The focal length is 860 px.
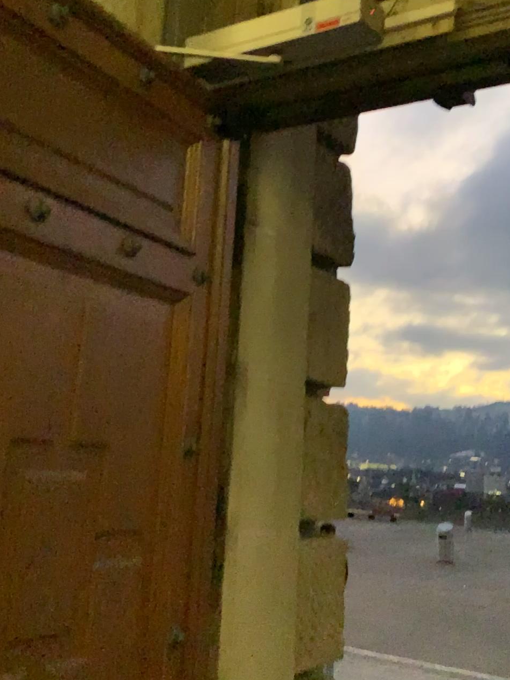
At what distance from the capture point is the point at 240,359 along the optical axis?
9.30 feet

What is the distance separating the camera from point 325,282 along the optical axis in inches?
132

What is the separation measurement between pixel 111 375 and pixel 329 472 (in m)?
1.33

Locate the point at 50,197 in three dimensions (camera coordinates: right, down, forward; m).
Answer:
(-0.49, -0.34, 2.05)

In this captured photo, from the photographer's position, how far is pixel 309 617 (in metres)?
3.21

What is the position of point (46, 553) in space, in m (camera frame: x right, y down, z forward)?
(-0.49, 0.50, 2.06)

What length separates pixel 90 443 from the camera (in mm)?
2205

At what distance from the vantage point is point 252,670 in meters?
2.85

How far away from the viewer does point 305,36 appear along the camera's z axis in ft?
8.38

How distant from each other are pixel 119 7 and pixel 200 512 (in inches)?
70.8

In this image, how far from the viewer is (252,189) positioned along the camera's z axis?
293 cm

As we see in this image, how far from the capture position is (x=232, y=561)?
2.76m

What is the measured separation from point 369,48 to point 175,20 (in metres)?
0.81

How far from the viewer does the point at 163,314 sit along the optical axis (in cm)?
249

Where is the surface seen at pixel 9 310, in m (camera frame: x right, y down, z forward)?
(-0.55, -0.07, 1.94)

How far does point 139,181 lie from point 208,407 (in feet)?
2.42
